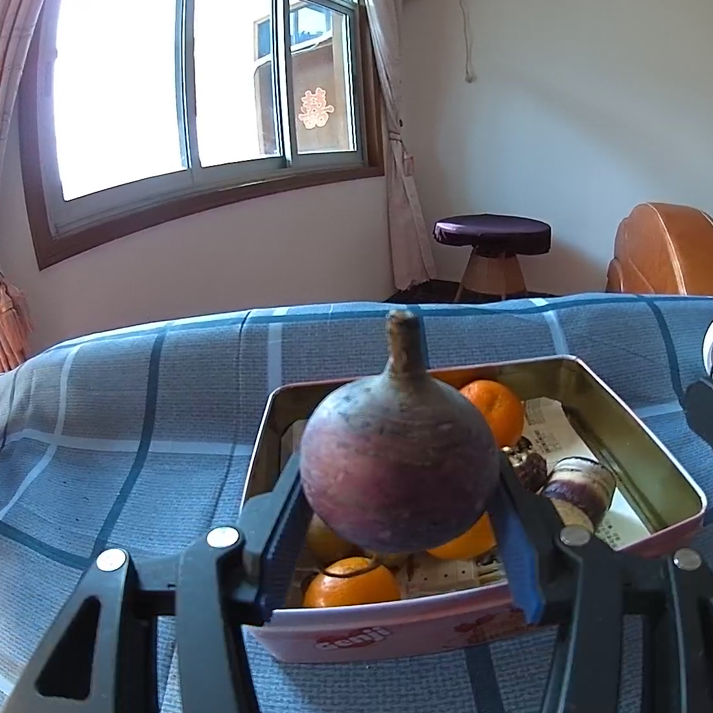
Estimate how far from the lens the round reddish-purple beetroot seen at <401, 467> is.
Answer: 8.3 centimetres.
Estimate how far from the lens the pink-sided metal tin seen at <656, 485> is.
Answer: 16.7 centimetres.
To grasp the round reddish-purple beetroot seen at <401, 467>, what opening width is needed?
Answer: 4.7 centimetres.
